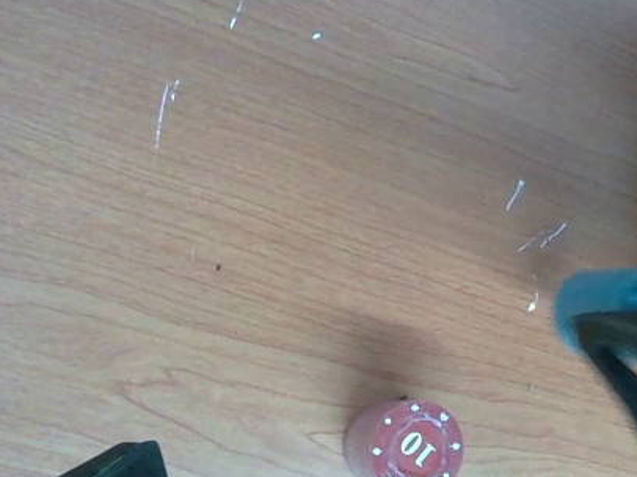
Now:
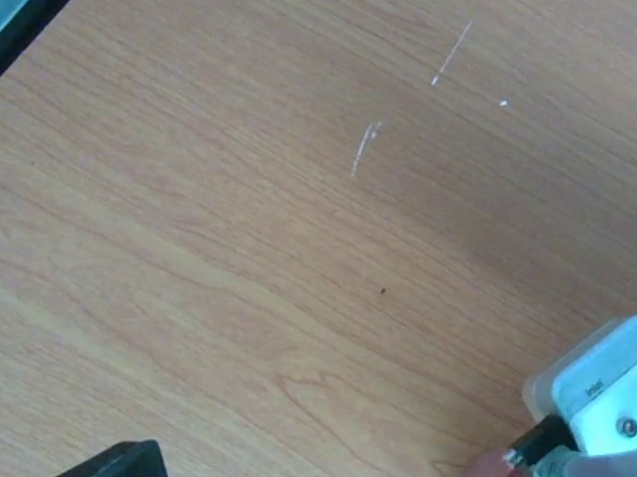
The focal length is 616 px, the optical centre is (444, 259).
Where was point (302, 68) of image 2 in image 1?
[69, 32]
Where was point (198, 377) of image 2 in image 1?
[22, 405]
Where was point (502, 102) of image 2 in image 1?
[315, 35]
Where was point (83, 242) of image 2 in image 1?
out of view
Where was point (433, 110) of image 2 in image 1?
[237, 57]
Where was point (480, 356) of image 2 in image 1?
[339, 315]
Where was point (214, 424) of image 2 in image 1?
[52, 452]
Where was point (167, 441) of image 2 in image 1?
out of view
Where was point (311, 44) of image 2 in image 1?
[75, 2]
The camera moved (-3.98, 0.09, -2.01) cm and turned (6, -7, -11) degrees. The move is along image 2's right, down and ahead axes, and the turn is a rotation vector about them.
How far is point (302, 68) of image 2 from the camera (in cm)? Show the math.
Match in image 1: (69, 32)
Lens distortion: small
Corrected for the turn = (69, 32) rotated by (-6, 7, 11) degrees = (215, 60)
Parallax in x = 215 − 302 = -87 px
Pixels from centre = 215 − 444 = -229 px
Depth = (focal length × move right − pixels from centre × move ahead) ÷ parallax = (616 × (-3.98) − (-229) × (-2.01)) ÷ (-87) = (-2451.68 − 460.29) ÷ (-87) = -2911.97 ÷ (-87) = 33.5 cm
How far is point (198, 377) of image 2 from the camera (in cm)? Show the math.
Match in image 1: (22, 405)
Lens distortion: too large to triangulate
Depth by eye ≈ 28.7 cm
